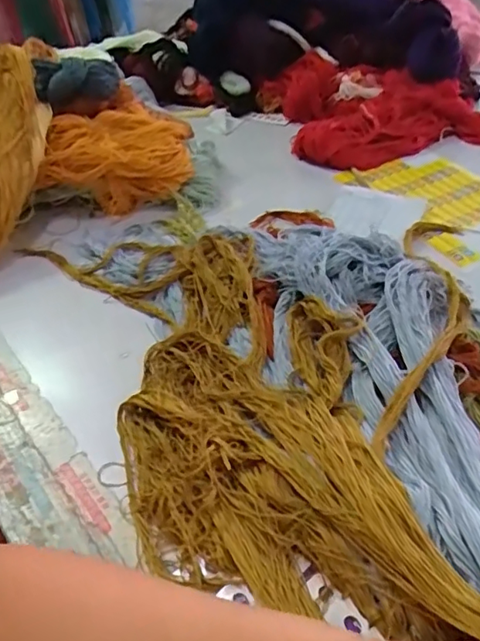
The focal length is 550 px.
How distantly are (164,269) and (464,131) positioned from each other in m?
0.494

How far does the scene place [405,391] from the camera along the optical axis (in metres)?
0.429

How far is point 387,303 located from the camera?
1.658ft

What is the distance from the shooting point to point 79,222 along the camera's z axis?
758 millimetres

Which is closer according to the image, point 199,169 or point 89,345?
point 89,345

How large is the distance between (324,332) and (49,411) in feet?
0.863

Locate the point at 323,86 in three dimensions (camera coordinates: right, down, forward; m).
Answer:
(0.132, -0.370, 0.881)

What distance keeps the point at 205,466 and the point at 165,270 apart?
266 millimetres

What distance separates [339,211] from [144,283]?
26.0 centimetres

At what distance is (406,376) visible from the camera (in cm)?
44.0

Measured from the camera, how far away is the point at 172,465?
43.6 centimetres

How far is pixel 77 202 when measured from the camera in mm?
764

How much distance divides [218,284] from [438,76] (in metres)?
0.546

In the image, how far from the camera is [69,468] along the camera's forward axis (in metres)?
0.459

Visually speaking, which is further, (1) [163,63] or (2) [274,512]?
(1) [163,63]

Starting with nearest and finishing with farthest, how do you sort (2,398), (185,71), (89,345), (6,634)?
(6,634), (2,398), (89,345), (185,71)

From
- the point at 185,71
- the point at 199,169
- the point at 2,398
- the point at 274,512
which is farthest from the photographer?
the point at 185,71

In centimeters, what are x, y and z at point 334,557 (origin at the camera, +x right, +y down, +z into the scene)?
(6.3, 15.9, 36.5)

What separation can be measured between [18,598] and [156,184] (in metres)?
0.564

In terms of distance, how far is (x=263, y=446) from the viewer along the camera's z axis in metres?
0.419

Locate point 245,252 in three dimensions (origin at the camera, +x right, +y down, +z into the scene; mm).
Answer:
(6, -72, 590)

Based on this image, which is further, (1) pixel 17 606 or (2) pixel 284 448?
(2) pixel 284 448

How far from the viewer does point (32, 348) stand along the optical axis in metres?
0.612
